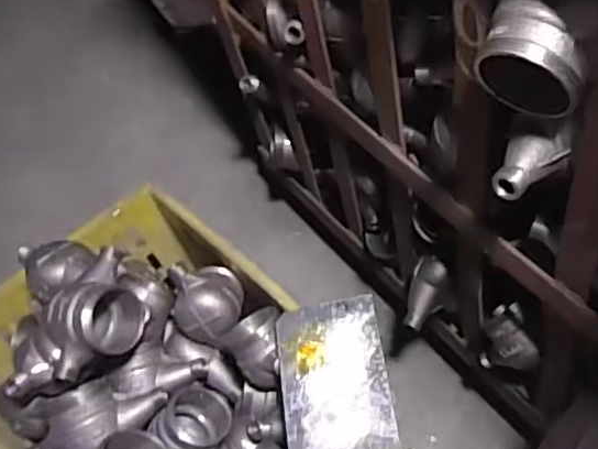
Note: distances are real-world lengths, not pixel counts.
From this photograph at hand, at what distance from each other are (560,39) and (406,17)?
25.9cm

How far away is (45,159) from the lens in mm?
1599

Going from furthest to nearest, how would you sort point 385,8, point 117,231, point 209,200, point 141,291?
1. point 209,200
2. point 117,231
3. point 141,291
4. point 385,8

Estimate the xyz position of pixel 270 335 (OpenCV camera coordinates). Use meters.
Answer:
(-0.029, 0.138, 0.819)

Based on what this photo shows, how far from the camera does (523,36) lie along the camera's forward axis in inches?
17.17

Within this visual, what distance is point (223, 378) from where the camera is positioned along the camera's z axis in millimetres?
917

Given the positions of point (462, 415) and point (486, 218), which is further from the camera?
point (462, 415)

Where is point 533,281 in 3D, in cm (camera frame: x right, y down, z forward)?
(23.1, 5.5, 61.6)

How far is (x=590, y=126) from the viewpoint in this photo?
45.4 cm

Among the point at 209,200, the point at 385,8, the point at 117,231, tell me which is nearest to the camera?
the point at 385,8

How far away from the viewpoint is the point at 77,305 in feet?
2.502

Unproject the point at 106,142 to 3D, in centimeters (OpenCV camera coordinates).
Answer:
(-43.1, -18.1, 168.0)

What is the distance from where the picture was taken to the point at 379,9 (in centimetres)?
62.3

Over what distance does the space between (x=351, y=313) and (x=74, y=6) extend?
4.922ft

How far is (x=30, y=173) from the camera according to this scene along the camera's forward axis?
1.553m

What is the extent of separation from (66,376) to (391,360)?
20.17 inches

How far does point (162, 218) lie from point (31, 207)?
0.619 metres

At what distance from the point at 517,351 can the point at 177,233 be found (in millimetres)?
525

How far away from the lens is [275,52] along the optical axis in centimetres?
89.7

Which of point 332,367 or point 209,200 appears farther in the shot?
point 209,200

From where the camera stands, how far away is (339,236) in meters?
1.152

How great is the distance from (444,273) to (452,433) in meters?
0.303

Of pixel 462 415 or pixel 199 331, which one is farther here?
pixel 462 415
